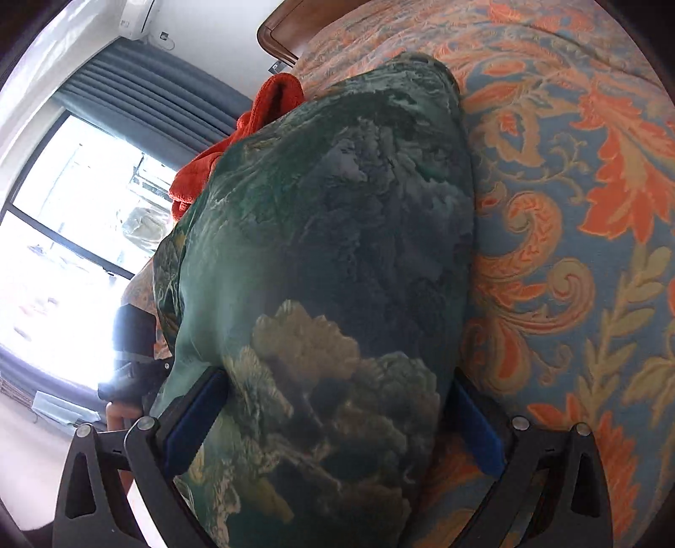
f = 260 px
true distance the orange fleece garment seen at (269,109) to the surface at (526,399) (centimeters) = 67.7
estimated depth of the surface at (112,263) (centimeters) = 153.4
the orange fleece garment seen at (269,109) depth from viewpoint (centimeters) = 50.1
